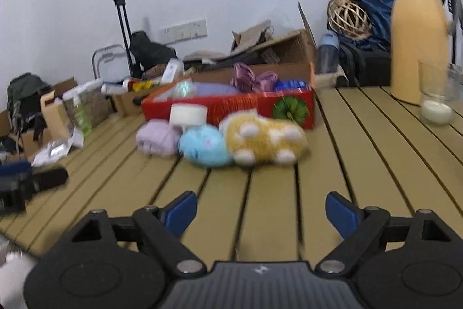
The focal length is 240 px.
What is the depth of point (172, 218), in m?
0.101
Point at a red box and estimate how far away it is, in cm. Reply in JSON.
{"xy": [267, 103], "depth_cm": 38.0}
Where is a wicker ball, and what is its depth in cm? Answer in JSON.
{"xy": [349, 20], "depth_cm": 84.9}
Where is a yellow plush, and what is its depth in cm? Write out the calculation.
Location: (255, 139)
Edge pixels: (225, 139), (305, 136)
Size in pixels = sqrt((305 - 225)**2 + (139 - 136)**2) = 80 px
True size ~ 10.1 cm
Distance = focal length * true size / size in pixels = 240 * 10.1 / 80 = 30.3 cm
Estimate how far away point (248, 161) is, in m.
0.297
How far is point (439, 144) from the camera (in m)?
0.296
